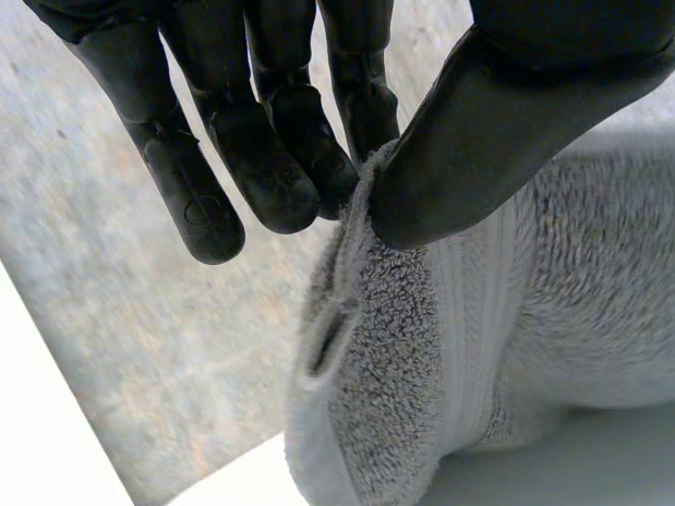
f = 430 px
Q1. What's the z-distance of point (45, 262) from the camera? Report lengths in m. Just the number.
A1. 0.521

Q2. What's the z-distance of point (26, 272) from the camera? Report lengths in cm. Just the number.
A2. 51.7

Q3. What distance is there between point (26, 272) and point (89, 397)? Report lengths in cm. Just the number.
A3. 17.1

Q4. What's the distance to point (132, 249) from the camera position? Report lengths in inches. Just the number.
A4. 21.4

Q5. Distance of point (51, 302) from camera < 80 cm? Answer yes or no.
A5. yes

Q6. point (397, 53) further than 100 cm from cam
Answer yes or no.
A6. no

